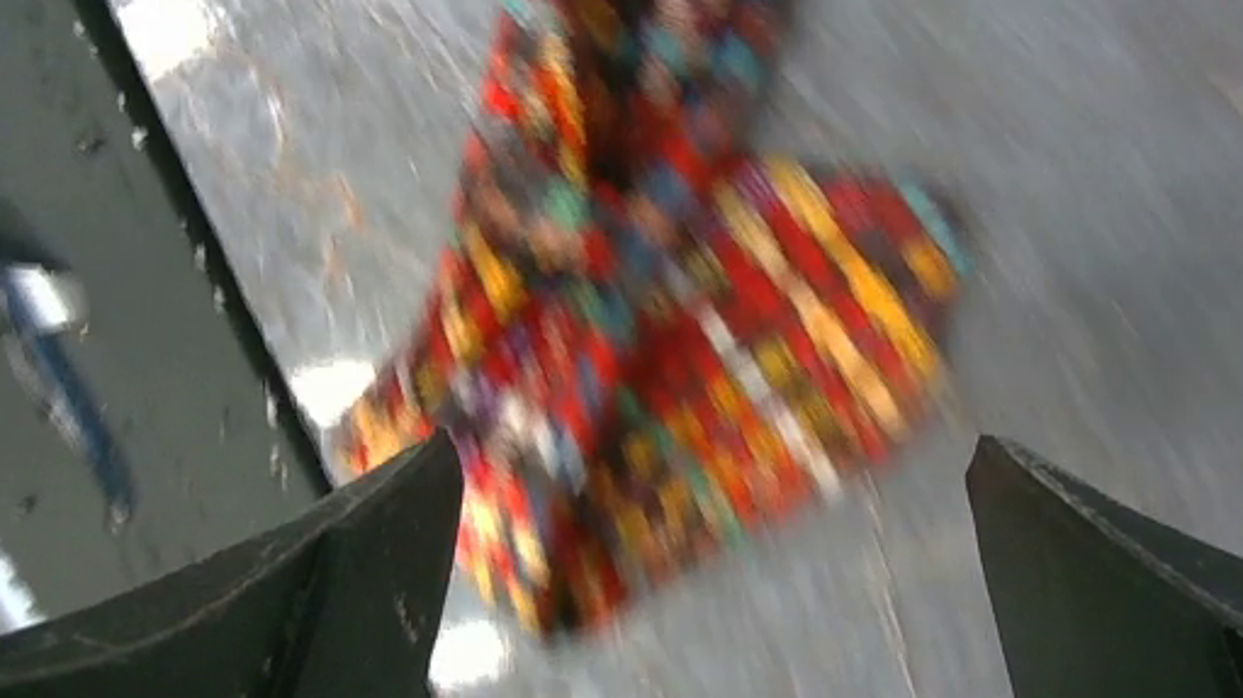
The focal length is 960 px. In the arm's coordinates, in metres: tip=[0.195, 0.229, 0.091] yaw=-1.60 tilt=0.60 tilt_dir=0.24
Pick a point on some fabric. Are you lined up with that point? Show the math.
Fabric: at (675, 329)
Where the gripper would land if lowered vertically: (774, 332)
Error right in the image ≈ -0.023 m
Error up in the image ≈ -0.001 m
Image right, in the arm's axes = (cos(yaw), sin(yaw)) = (cos(-1.60), sin(-1.60)) = (-0.029, -1.000)
Image up, in the arm's axes = (-sin(yaw), cos(yaw)) = (1.000, -0.029)
Move = error right · image right + error up · image up = -0.023 · (-0.029, -1.000) + (-0.001) · (1.000, -0.029) = (0.000, 0.023) m
Goal = tip + move = (0.195, 0.229) + (0.000, 0.023) = (0.195, 0.252) m
Distance to move = √(0.000² + 0.023²) = 0.023 m
Lined up (within 0.02 m)? 0.023 ≥ 0.02, so no
